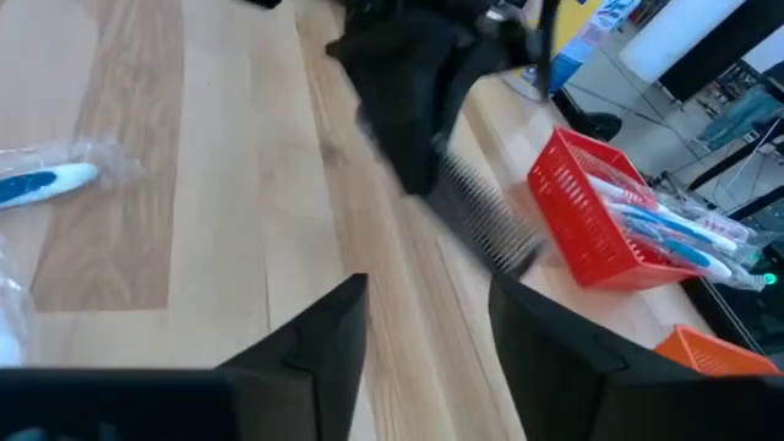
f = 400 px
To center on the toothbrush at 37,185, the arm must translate left.
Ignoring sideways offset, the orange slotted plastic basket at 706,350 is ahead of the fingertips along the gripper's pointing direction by 0.127 m.
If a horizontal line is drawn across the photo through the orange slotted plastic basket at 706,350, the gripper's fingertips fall above it.
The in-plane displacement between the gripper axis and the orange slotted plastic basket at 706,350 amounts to 0.205 m to the right and 0.122 m down.
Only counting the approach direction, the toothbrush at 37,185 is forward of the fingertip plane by 0.062 m.
